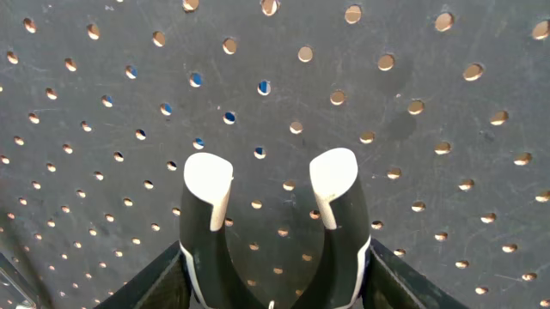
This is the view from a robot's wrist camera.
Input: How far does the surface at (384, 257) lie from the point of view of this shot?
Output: 7.9 centimeters
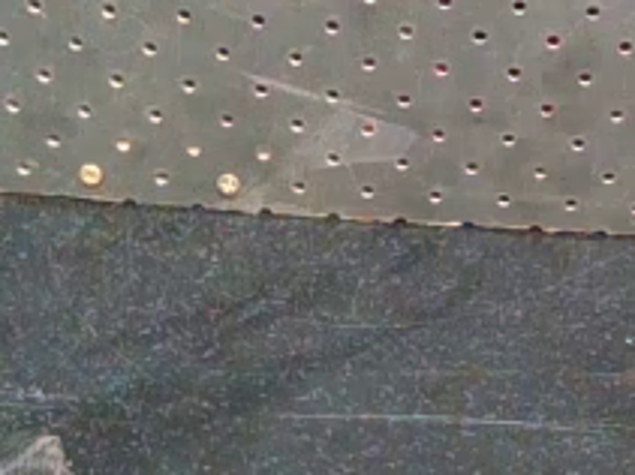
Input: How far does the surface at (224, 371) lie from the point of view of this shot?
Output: 32.4 centimeters
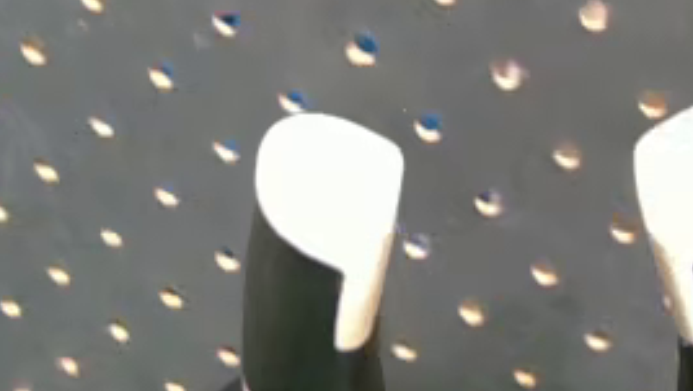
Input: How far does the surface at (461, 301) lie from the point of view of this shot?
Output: 16.8 centimeters
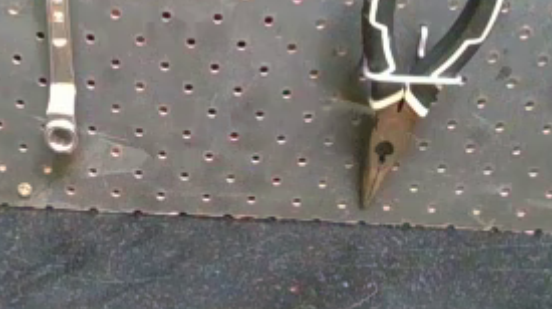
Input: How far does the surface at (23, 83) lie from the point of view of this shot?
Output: 33.0 centimeters
